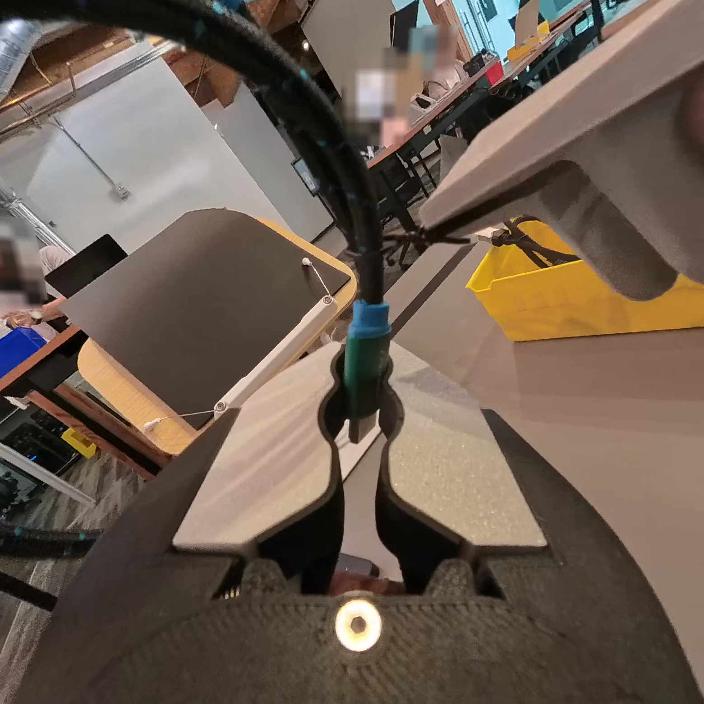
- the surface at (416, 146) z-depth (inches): 94.4
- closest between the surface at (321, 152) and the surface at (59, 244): surface at (321, 152)
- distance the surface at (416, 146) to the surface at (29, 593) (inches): 116.9
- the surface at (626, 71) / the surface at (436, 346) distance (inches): 20.3
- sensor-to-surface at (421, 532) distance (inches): 2.5
